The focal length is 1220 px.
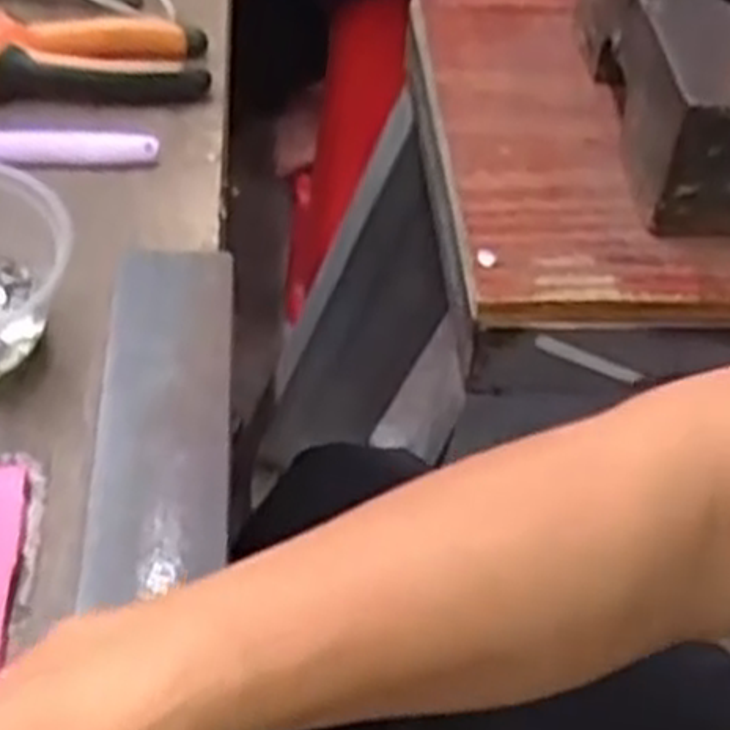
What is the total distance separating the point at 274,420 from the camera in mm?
1066

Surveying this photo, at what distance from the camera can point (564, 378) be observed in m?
0.611

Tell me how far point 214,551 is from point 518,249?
9.82 inches

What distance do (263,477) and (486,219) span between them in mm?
553

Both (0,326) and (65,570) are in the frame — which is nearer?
(65,570)

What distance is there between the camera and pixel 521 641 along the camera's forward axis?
351 millimetres

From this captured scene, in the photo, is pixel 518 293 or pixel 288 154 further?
pixel 288 154

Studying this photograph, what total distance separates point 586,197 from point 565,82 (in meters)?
0.116

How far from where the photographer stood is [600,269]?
0.589 m

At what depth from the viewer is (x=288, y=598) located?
1.067 feet

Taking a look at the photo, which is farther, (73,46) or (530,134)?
(530,134)

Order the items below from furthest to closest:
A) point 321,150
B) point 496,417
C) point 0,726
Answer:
1. point 321,150
2. point 496,417
3. point 0,726

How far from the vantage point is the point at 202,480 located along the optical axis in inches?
17.13

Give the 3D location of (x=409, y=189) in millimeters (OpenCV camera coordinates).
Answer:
(32, -124, 862)

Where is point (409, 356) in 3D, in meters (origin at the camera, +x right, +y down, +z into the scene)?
(0.037, -0.007, 1.020)

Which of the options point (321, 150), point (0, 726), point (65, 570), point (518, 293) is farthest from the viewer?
point (321, 150)

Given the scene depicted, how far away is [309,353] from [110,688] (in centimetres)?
71.9

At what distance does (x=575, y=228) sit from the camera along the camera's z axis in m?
0.612

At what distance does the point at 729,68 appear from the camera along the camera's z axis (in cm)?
57.1

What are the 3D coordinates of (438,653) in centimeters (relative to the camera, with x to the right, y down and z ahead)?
(2.0, 8.0, 34.2)

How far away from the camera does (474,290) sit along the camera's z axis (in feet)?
1.908

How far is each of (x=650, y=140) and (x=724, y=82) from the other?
5.3 cm

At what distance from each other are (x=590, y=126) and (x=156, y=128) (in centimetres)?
25.0
